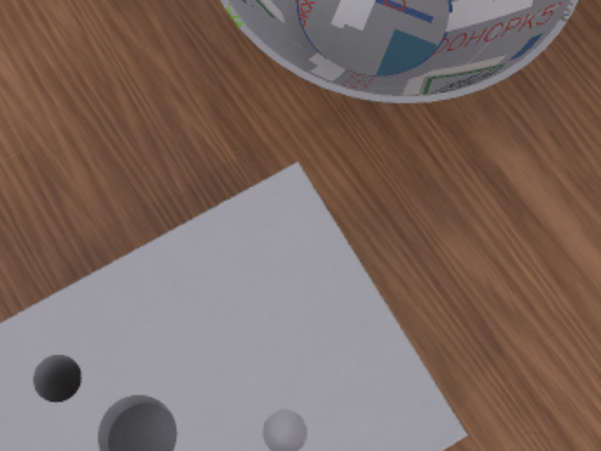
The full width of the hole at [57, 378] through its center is 0.014m.
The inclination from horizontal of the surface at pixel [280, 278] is 0 degrees.
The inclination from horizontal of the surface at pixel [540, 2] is 61 degrees.
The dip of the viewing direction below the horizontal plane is 73 degrees.
